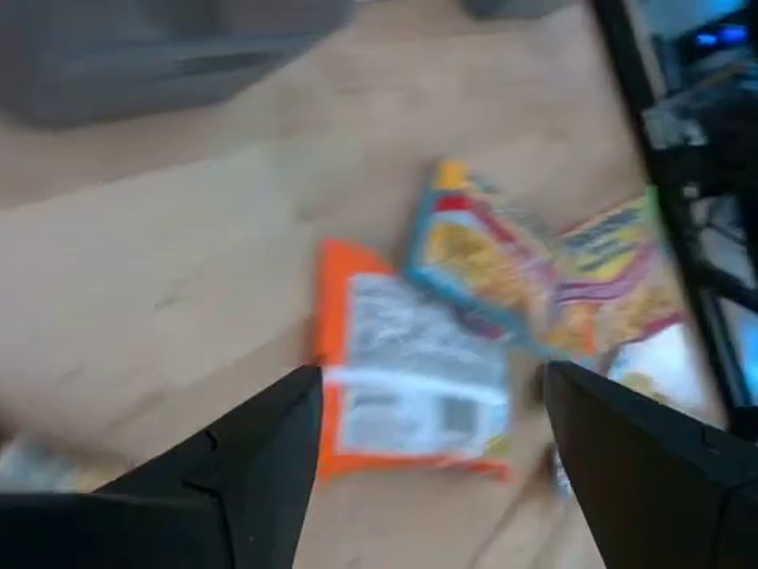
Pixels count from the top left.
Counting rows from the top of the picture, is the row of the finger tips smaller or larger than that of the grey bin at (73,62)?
Larger.
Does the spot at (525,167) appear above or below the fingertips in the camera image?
Above.
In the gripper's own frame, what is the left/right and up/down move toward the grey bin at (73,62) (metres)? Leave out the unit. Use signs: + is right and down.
-0.102, -0.067
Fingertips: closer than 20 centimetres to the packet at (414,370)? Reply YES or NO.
YES.
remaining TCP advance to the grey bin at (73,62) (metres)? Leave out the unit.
0.066
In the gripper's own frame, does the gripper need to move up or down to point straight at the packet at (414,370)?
down
